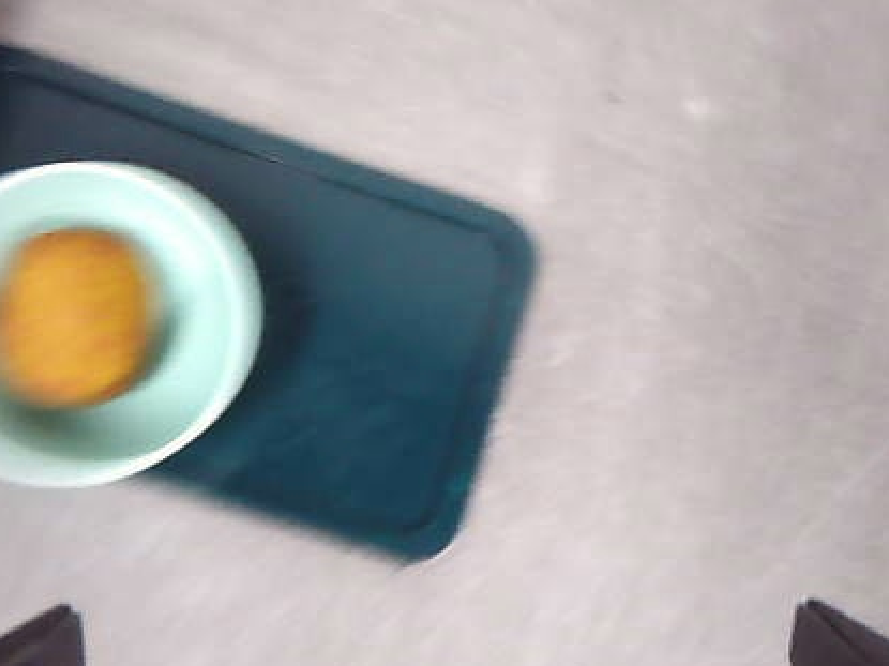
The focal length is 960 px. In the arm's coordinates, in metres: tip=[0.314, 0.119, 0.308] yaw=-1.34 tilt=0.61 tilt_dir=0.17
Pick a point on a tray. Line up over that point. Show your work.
Tray: at (380, 365)
Going straight down, the gripper lands at: (399, 634)
Gap right in the picture ≈ -0.012 m
Gap up in the picture ≈ 0.113 m
Picture right, in the arm's axes = (cos(yaw), sin(yaw)) = (cos(-1.34), sin(-1.34)) = (0.229, -0.973)
Picture up, in the arm's axes = (-sin(yaw), cos(yaw)) = (0.973, 0.229)
Move = gap right × picture right + gap up × picture up = -0.012 × (0.229, -0.973) + 0.113 × (0.973, 0.229) = (0.107, 0.038) m
Target = tip + move = (0.314, 0.119) + (0.107, 0.038) = (0.421, 0.157) m
Distance to move = √(0.107² + 0.038²) = 0.114 m
Already lined up (within 0.02 m)? 0.114 ≥ 0.02, so no
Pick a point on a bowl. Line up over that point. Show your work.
Bowl: at (202, 341)
Going straight down, the gripper lands at: (399, 634)
Gap right in the picture ≈ -0.081 m
Gap up in the picture ≈ 0.111 m
Picture right, in the arm's axes = (cos(yaw), sin(yaw)) = (cos(-1.34), sin(-1.34)) = (0.229, -0.973)
Picture up, in the arm's axes = (-sin(yaw), cos(yaw)) = (0.973, 0.229)
Move = gap right × picture right + gap up × picture up = -0.081 × (0.229, -0.973) + 0.111 × (0.973, 0.229) = (0.089, 0.104) m
Target = tip + move = (0.314, 0.119) + (0.089, 0.104) = (0.403, 0.223) m
Distance to move = √(0.089² + 0.104²) = 0.137 m
Already lined up (within 0.02 m)? 0.137 ≥ 0.02, so no
